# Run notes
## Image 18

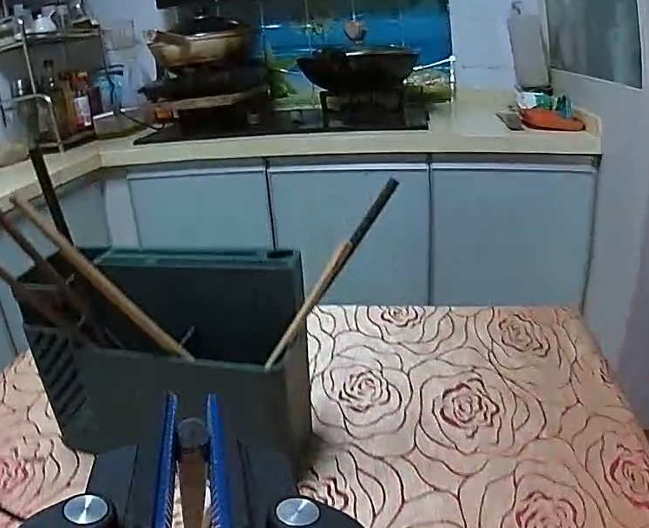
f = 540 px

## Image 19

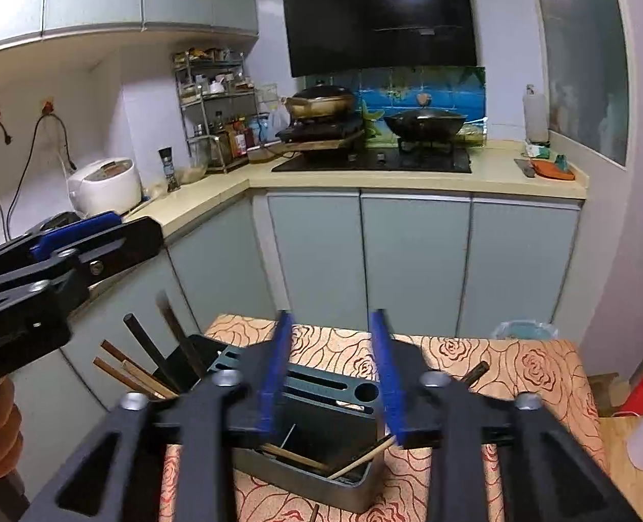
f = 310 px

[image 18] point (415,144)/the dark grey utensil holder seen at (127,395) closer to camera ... dark grey utensil holder seen at (127,395)
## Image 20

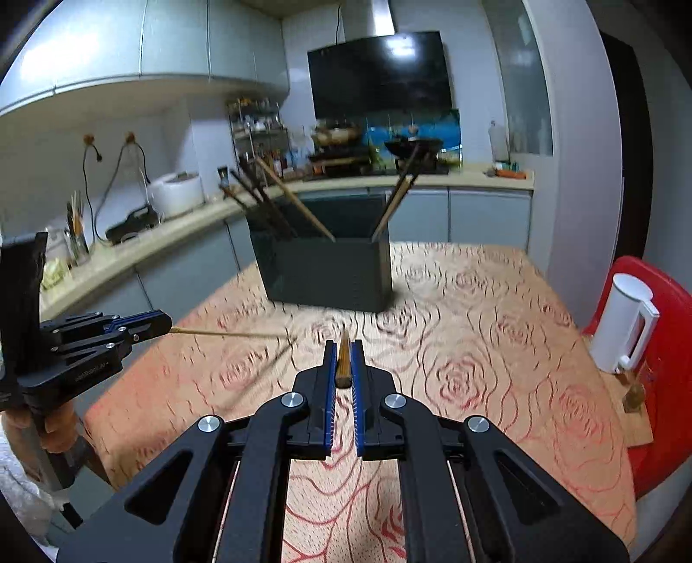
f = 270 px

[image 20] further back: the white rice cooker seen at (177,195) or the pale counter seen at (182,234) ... white rice cooker
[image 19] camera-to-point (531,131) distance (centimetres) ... 104
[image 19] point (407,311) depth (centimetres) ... 118
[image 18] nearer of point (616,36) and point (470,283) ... point (616,36)
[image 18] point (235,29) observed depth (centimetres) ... 133
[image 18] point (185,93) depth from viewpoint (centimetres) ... 130
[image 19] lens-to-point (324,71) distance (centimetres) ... 124
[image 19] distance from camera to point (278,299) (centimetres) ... 143
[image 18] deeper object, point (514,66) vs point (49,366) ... point (514,66)
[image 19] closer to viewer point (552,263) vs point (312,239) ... point (552,263)
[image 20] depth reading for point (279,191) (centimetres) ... 124
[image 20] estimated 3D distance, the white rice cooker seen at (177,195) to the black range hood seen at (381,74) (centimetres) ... 129
